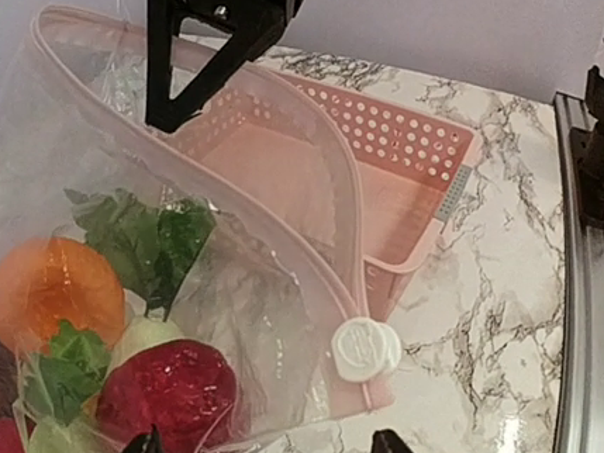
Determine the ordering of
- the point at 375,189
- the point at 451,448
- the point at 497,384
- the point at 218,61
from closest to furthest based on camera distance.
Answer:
1. the point at 218,61
2. the point at 451,448
3. the point at 497,384
4. the point at 375,189

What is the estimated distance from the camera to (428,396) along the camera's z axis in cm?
33.2

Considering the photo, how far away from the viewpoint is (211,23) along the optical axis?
208 millimetres

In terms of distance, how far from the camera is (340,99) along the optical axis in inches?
19.45

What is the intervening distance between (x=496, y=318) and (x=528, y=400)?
3.12 inches

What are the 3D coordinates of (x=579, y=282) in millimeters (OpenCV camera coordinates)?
(268, 55, 406)

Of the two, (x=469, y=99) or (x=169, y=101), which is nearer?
(x=169, y=101)

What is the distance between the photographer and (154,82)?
0.21 meters

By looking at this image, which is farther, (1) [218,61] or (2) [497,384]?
(2) [497,384]

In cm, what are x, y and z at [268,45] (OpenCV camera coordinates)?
(-1.5, -8.7, 21.7)

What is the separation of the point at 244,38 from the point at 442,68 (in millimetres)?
613

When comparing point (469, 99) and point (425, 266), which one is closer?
point (425, 266)

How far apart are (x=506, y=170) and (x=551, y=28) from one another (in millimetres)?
284

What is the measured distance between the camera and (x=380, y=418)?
1.051 ft

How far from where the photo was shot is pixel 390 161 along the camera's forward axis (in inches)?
19.96

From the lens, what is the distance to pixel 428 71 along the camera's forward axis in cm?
74.0

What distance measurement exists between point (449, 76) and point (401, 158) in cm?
32.3

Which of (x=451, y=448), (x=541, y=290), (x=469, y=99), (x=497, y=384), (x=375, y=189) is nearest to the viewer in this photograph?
(x=451, y=448)

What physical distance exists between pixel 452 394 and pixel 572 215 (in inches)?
10.62

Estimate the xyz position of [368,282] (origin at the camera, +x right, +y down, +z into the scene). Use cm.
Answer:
(4.7, 4.0, 33.7)

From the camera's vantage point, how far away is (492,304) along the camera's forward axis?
1.283ft

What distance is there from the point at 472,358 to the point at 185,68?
297mm

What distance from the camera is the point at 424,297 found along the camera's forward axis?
39.8cm
